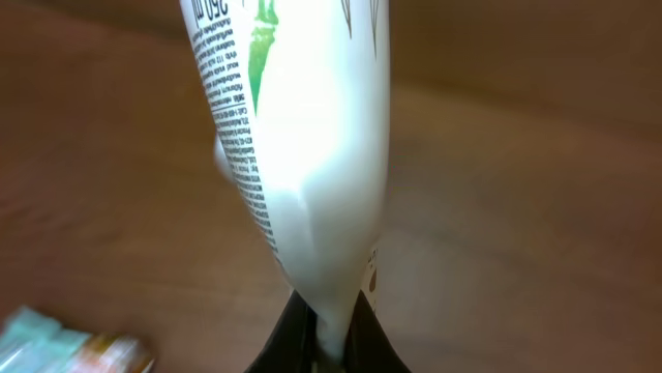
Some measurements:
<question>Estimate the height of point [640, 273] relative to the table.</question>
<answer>~0.0 inches</answer>
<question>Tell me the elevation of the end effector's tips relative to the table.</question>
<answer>~9.0 inches</answer>
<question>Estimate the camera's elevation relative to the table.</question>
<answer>~12.9 inches</answer>
